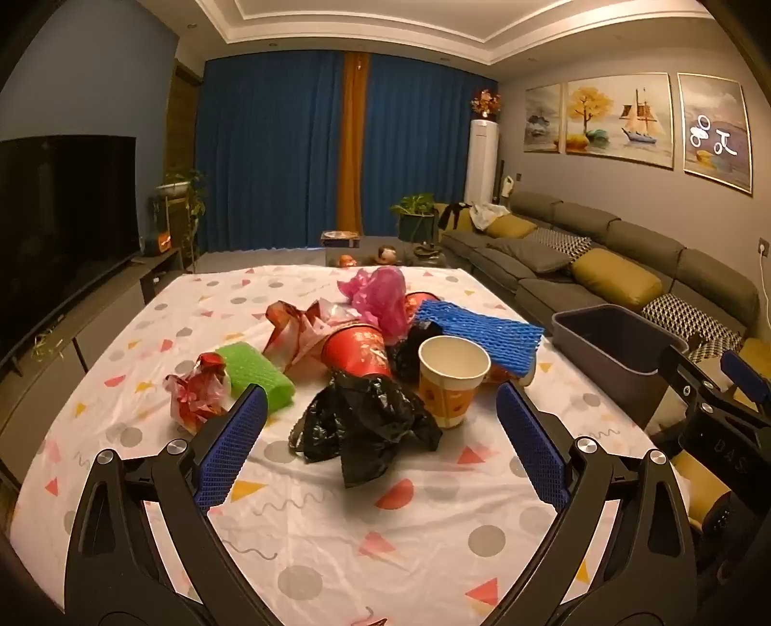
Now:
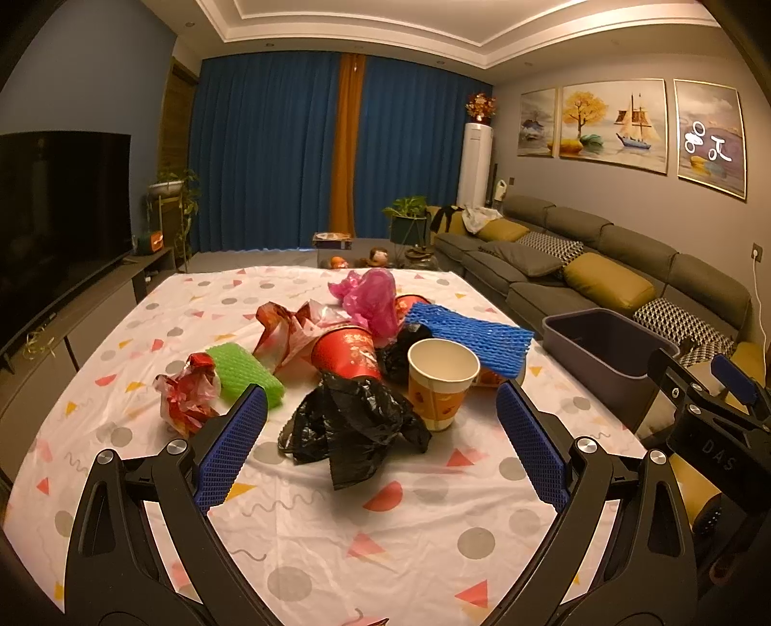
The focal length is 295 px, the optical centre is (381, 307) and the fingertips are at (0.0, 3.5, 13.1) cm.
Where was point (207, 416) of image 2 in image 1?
[216, 415]
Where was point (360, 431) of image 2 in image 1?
[371, 429]
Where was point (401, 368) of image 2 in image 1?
[411, 366]
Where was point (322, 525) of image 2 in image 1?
[333, 523]
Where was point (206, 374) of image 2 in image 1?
[217, 373]
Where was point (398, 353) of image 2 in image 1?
[408, 351]
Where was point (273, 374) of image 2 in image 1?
[284, 373]
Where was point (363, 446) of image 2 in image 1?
[374, 444]
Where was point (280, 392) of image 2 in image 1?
[290, 391]
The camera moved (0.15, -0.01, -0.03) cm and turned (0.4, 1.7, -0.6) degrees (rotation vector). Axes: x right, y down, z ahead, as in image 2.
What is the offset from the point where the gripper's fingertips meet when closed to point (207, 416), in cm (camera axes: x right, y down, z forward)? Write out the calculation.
Same point in image 1: (216, 415)
Lens distortion: too large to triangulate
Depth ≈ 22.9 cm
Right of the camera ≈ -16.5 cm
Down from the camera ≈ 10.3 cm
Offset = (right, down, depth) − fingertips = (-16.5, 10.3, 22.9) − (0.0, 3.5, 13.1) = (-16.5, 6.8, 9.8) cm
Between the fingers? no
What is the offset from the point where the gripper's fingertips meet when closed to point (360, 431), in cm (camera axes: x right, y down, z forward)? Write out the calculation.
Same point in image 1: (371, 429)
Lens distortion: small
Corrected for the turn = (371, 429) rotated by (-0.4, -1.7, 0.6) degrees = (361, 431)
Disparity in x = 361 − 360 = 1 px, too small to triangulate
Depth ≈ 19.5 cm
Right of the camera ≈ -1.5 cm
Down from the camera ≈ 8.8 cm
Offset = (right, down, depth) − fingertips = (-1.5, 8.8, 19.5) − (0.0, 3.5, 13.1) = (-1.5, 5.3, 6.4) cm
Between the fingers? no
